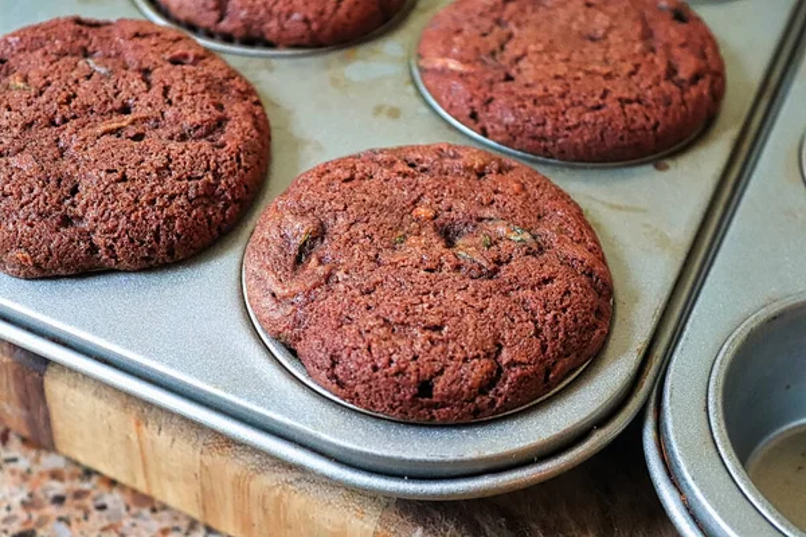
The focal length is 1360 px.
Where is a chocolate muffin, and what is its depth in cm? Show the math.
Location: (430, 282)
Opposite edges: (245, 258), (610, 304)
Apparent span = sqrt((610 - 245)^2 + (304 - 258)^2) = 368 px
Real span ≈ 7.1 cm
Depth = focal length * real span / apparent span = 1360 * 7.1 / 368 = 26.2 cm
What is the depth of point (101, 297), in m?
0.269
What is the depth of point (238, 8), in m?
0.322
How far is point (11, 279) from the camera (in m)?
0.271
